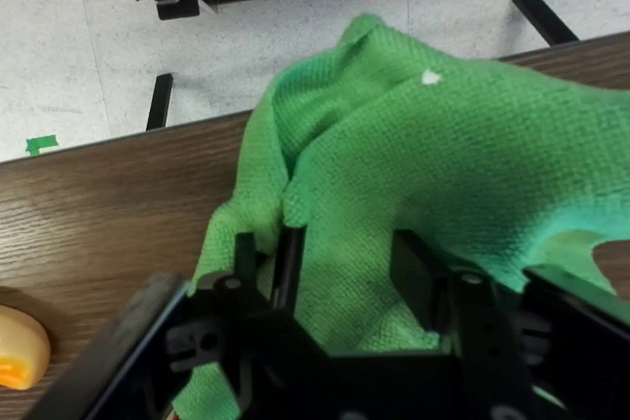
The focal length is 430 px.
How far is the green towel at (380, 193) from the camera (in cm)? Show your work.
True span ≈ 12.4 cm
Opposite edges: (240, 151), (590, 256)
Apparent span = sqrt((590 - 240)^2 + (256 - 151)^2) = 365 px
Distance from the camera = focal length * true span / apparent span = 430 * 12.4 / 365 = 14.6 cm
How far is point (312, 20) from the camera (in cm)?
80.5
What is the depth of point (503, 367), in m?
0.076
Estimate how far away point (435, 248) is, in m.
0.150
